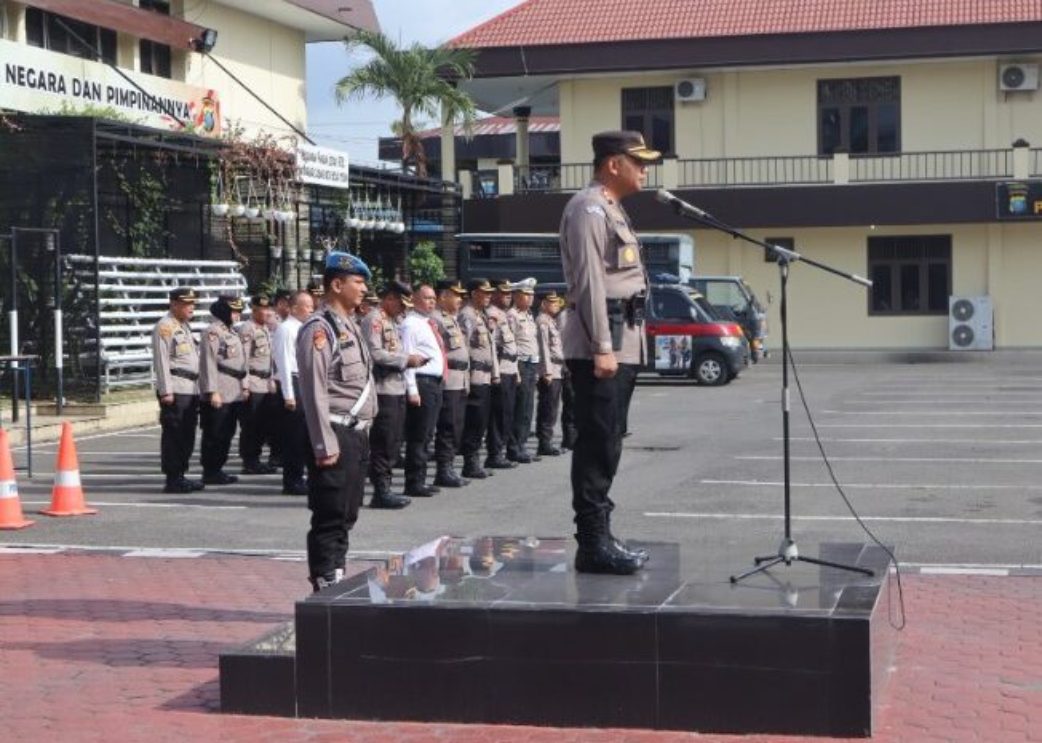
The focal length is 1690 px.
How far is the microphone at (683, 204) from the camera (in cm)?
822.7
